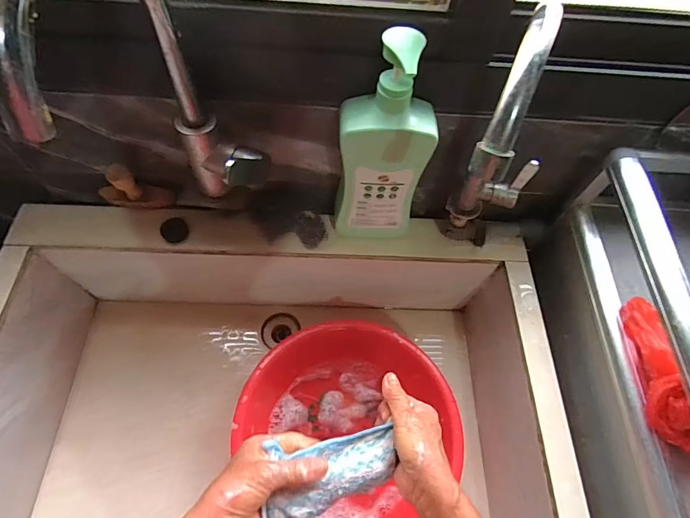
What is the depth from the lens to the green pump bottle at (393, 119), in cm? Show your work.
Edges: (391, 26), (382, 238)
Actual span across the view: about 24.7 cm
Span in pixels = sqrt((391 - 382)^2 + (238 - 26)^2) = 212 px
Focal length: about 410 px
Depth = focal length * actual span / span in pixels = 410 * 24.7 / 212 = 47.8 cm
